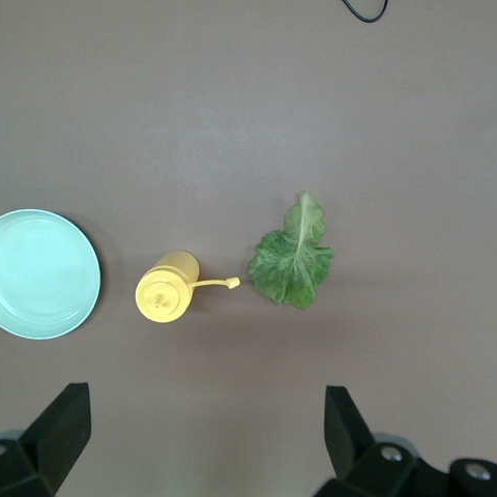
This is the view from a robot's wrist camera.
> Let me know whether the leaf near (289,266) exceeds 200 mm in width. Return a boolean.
false
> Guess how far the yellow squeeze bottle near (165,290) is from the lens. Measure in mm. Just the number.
443
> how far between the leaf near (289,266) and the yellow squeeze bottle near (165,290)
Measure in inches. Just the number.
8.6
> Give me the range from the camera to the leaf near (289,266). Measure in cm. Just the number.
59.5
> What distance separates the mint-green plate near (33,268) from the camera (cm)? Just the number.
61.2
